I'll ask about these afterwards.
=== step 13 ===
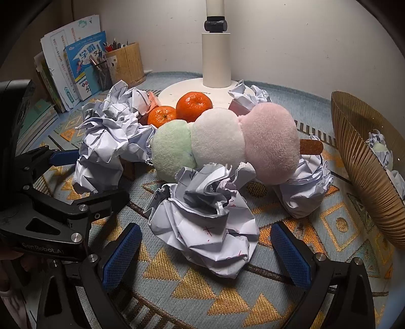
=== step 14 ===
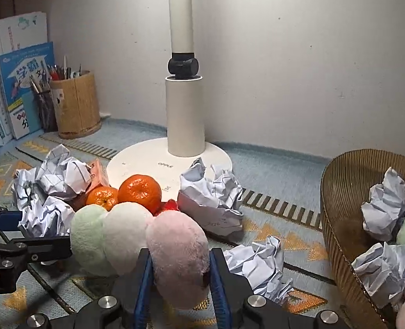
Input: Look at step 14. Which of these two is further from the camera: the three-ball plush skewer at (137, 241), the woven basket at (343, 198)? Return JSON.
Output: {"value": "woven basket"}
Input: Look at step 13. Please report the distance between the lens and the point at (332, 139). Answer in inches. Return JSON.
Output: {"value_in": 6.8}
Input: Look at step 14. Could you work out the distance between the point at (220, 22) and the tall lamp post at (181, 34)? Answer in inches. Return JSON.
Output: {"value_in": 2.9}
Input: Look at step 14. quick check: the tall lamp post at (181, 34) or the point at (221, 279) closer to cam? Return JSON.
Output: {"value": "point at (221, 279)"}
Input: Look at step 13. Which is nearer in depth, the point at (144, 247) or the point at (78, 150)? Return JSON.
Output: {"value": "point at (144, 247)"}
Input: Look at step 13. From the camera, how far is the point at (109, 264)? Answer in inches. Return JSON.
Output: {"value_in": 2.3}
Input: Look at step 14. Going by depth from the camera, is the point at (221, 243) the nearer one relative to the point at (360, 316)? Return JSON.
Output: {"value": false}
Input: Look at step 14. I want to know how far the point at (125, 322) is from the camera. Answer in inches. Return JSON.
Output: {"value_in": 2.5}
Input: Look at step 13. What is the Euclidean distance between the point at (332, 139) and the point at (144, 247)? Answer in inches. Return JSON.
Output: {"value_in": 11.0}
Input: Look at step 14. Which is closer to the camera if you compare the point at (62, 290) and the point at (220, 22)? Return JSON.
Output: {"value": "point at (62, 290)"}
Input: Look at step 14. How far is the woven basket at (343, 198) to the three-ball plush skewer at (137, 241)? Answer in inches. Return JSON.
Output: {"value_in": 7.7}
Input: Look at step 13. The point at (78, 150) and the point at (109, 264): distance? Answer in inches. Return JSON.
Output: {"value_in": 6.4}
